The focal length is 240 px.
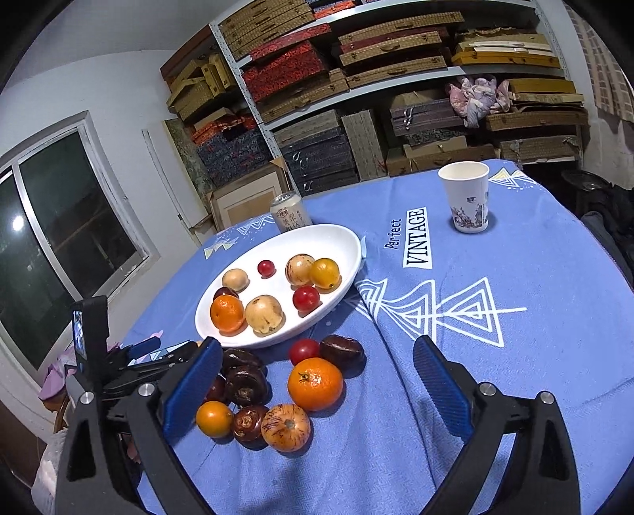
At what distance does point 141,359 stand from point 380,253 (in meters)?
0.457

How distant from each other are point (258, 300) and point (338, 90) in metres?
1.212

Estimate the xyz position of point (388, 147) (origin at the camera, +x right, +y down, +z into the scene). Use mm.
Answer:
(411, -728, 1271)

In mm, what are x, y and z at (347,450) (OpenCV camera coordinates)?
(22, 134, 145)

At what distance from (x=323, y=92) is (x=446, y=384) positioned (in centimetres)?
135.0

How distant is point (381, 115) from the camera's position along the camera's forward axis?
1.121 m

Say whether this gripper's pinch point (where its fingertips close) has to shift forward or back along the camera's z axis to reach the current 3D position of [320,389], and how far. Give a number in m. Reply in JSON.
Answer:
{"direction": "forward", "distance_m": 0.039}

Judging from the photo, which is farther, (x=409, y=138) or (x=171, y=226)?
(x=171, y=226)

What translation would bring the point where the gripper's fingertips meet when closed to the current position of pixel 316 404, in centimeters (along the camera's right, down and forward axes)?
(-0.3, 6.7, 3.8)

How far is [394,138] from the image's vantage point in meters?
1.205

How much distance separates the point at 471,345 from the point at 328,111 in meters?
1.331

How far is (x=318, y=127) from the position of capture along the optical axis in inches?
46.89

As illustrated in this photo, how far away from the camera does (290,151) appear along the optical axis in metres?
1.323

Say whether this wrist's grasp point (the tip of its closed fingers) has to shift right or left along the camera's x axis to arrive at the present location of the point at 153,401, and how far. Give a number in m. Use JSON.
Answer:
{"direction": "left", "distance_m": 0.057}

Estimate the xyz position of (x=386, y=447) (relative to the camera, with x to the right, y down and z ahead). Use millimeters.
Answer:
(48, 126, 135)

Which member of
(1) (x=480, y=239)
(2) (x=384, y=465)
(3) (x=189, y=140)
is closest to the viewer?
(2) (x=384, y=465)

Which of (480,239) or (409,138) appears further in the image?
(409,138)

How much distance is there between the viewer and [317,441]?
16.0cm

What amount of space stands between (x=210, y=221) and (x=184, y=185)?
336 mm

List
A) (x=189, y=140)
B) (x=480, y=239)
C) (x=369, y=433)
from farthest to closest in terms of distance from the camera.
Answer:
(x=189, y=140) → (x=480, y=239) → (x=369, y=433)

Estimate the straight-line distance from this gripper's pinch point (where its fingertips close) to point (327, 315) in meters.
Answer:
0.148

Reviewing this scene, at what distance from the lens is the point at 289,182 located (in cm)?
135.9

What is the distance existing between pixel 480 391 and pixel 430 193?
1.427 ft

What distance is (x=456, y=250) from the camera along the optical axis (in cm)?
27.2

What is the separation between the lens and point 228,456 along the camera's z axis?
164 millimetres

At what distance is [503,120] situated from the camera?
72.6cm

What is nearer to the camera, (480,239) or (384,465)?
(384,465)
